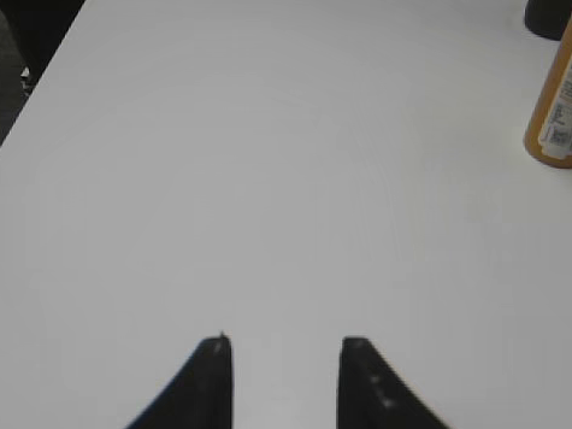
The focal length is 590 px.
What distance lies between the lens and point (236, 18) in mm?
662

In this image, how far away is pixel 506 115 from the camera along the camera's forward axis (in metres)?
0.526

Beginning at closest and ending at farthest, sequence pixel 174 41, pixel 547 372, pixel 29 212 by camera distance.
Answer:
pixel 547 372, pixel 29 212, pixel 174 41

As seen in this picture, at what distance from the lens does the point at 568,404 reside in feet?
1.157

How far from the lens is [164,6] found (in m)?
0.688

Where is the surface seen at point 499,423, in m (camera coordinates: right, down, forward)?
(0.124, 0.122, 0.347)

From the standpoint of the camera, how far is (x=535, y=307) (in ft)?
1.301

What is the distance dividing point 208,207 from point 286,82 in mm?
174

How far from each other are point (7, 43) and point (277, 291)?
1.772 m

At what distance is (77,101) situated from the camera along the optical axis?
57.7 centimetres

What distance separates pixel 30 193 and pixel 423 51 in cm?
39.4

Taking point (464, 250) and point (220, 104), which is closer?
point (464, 250)

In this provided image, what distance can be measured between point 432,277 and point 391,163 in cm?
11.8

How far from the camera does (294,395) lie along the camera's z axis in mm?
364

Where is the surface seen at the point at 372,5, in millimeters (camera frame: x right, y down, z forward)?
(95, -230, 661)

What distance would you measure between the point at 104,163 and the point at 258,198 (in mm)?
145

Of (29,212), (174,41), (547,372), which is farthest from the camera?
(174,41)

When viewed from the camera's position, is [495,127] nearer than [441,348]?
No

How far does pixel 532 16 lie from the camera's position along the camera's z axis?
0.606 metres

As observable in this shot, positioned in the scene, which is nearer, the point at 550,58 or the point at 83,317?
the point at 83,317

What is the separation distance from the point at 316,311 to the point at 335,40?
33.1cm

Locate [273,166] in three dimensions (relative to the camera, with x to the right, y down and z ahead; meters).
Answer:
(-0.010, -0.040, 0.500)

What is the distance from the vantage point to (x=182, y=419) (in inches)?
3.35
